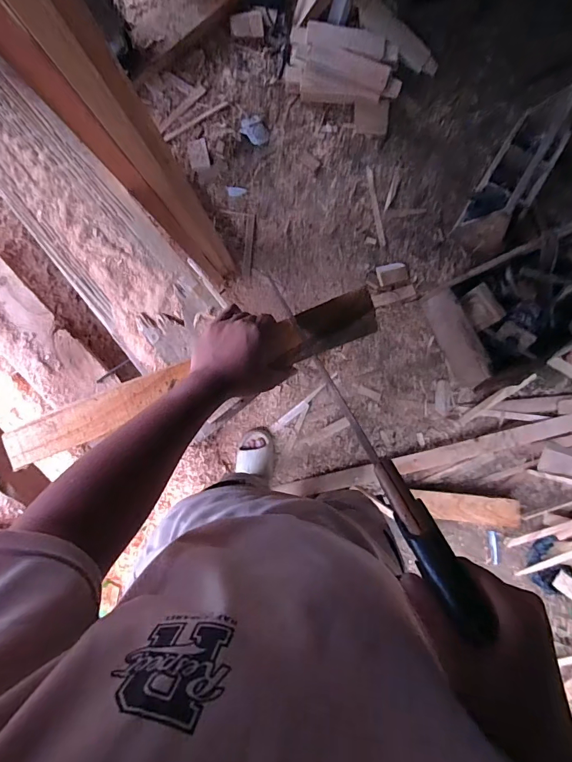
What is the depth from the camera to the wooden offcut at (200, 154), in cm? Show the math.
Opposite edges: (194, 139), (202, 169)
Physical span across the view ≈ 10.4 cm
Apparent span = √((202 - 194)² + (169 - 139)²) = 31 px
Focal length ≈ 400 px
Depth = focal length · physical span / apparent span = 400 · 10.4 / 31 = 134.2 cm
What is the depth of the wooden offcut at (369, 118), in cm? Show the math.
Opposite edges: (371, 101), (371, 136)
Physical span across the view ≈ 11.8 cm
Apparent span = 136 - 101 = 35 px
Depth = focal length · physical span / apparent span = 400 · 11.8 / 35 = 134.9 cm
